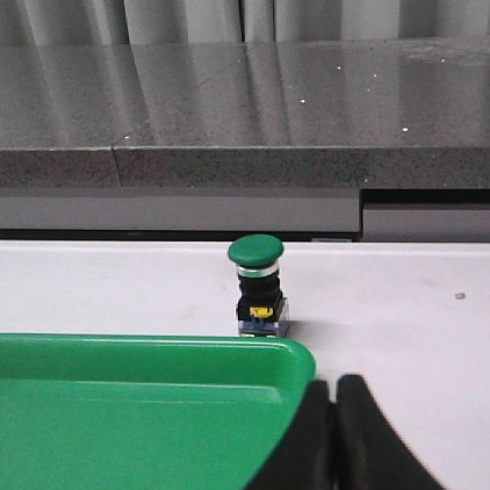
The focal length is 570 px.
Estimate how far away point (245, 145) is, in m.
0.516
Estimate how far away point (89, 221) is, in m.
0.576
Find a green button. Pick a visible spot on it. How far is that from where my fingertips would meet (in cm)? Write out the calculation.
Where the fingertips would meet: pixel (344, 422), depth ≈ 11.7 cm
Green button: pixel (257, 250), depth ≈ 38.4 cm
Ahead = object depth − fingertip depth = 38.4 − 11.7 = 26.7 cm
Right of the fingertips ≈ -5.2 cm
Down from the fingertips ≈ -4.2 cm
Straight-line distance = √(ahead² + right² + down²) = √(26.7² + (-5.2)² + (-4.2)²) = 27.5 cm
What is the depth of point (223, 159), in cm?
51.6
